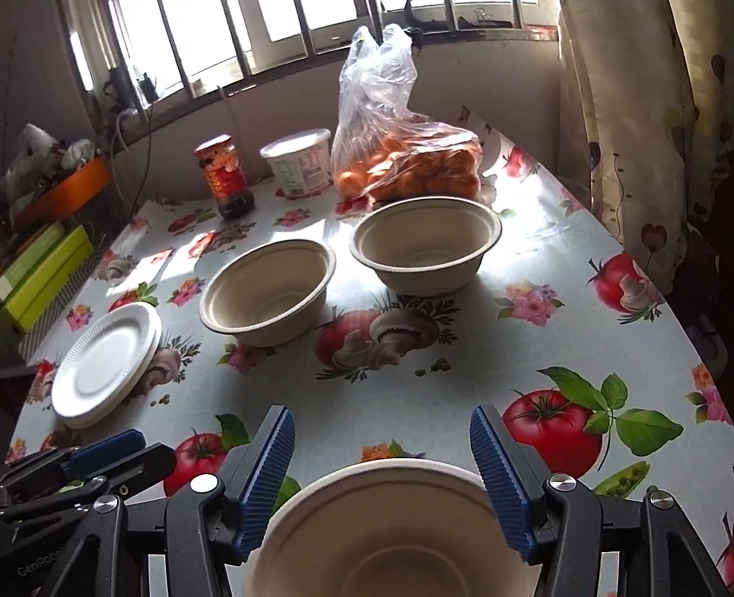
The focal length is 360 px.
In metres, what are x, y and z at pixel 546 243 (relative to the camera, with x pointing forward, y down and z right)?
(0.333, -0.058, 0.183)

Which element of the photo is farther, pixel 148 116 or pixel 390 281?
pixel 148 116

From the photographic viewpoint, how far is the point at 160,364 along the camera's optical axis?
0.328 m

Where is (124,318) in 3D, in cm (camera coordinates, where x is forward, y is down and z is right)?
(38.0, 2.0, -30.7)

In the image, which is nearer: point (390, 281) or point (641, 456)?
point (641, 456)

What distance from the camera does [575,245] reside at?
1.037 feet

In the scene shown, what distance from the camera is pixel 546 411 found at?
20.3cm

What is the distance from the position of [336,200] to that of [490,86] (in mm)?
404

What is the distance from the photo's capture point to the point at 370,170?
0.483m

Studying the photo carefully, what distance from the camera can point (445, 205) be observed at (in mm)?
342

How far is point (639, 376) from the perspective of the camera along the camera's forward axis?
19.7 centimetres

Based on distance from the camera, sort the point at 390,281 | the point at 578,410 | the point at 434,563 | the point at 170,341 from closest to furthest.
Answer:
1. the point at 434,563
2. the point at 578,410
3. the point at 390,281
4. the point at 170,341

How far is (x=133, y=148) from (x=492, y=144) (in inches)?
31.04

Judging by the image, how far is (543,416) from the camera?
20.1 cm

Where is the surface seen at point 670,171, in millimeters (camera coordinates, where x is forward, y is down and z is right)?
(336, -182, 410)

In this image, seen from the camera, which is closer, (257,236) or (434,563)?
(434,563)

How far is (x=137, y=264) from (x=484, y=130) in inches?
25.61

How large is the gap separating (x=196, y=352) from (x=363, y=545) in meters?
0.253

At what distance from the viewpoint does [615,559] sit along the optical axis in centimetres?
11.7

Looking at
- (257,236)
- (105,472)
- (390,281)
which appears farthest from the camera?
(257,236)

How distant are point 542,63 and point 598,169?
314 mm

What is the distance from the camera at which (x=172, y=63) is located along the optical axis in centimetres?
60.3

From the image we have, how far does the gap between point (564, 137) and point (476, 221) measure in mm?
492
